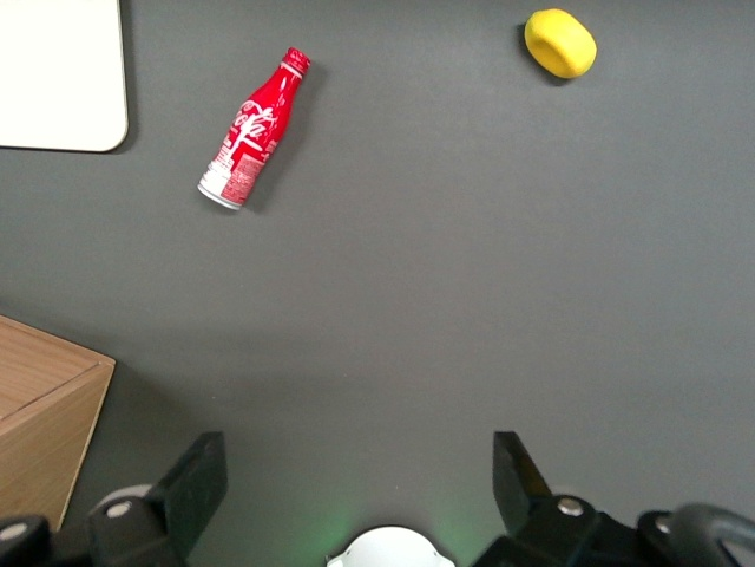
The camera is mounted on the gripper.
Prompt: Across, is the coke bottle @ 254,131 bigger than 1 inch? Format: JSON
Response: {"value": true}

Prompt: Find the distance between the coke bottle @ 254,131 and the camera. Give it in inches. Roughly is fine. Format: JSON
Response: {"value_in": 19}

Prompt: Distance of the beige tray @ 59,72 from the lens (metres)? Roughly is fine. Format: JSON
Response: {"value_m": 0.52}

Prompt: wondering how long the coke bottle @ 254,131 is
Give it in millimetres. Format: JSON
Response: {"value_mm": 187}

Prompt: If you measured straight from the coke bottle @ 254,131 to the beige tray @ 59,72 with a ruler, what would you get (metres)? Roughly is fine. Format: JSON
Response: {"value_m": 0.25}

